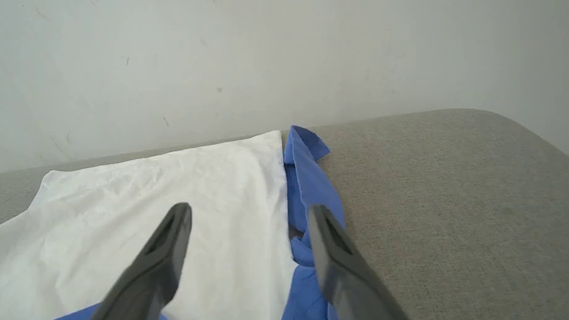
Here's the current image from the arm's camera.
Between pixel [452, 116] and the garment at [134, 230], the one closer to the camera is the garment at [134, 230].
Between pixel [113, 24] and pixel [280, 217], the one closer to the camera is pixel [280, 217].
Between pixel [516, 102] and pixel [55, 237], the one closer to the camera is pixel [55, 237].
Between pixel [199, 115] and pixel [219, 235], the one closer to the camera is pixel [219, 235].
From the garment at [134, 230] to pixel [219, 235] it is 10 cm.
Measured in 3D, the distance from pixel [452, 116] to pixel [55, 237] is 55 cm.
